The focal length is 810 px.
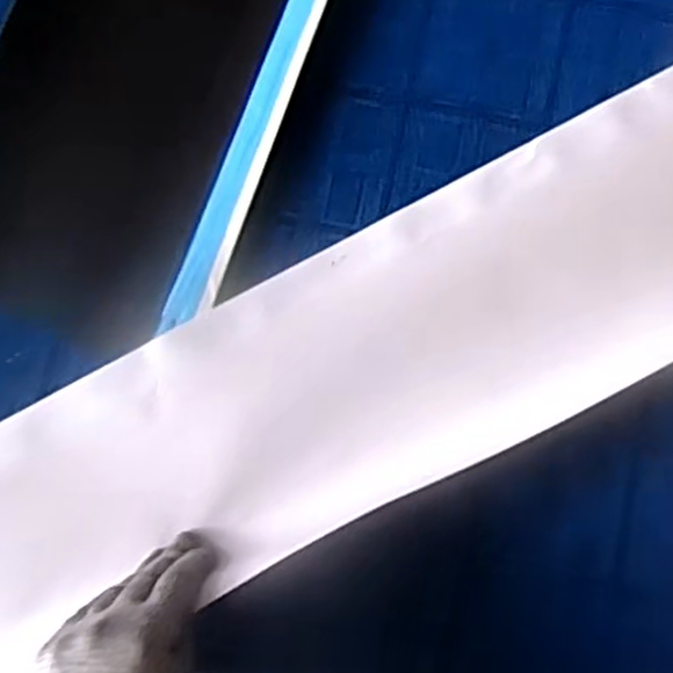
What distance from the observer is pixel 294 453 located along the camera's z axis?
0.55 metres

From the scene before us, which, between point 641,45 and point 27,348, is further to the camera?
point 27,348

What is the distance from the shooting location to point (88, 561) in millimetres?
564

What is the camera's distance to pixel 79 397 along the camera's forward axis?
55.2 cm

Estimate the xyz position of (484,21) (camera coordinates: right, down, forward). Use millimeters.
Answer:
(107, -226, 552)

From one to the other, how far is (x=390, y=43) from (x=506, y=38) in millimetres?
83

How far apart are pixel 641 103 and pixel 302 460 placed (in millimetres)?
334

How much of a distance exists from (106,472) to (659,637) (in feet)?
1.22

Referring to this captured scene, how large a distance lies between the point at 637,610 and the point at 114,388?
367 mm

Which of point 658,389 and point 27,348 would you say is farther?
point 27,348

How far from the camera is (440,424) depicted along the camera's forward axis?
0.53m

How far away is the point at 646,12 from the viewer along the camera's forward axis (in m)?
0.53

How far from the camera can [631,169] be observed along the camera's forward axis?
0.52 metres

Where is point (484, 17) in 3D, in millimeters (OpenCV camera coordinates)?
(107, -229, 552)

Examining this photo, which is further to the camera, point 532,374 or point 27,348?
point 27,348

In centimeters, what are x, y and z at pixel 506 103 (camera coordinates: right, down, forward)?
(12.1, -16.5, 54.8)

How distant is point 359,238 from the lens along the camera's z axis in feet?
1.80

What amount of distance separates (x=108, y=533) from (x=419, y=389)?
0.22 meters

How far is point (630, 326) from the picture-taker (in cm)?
50.4

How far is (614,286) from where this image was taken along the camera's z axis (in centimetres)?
51.0

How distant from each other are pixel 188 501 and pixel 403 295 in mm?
193
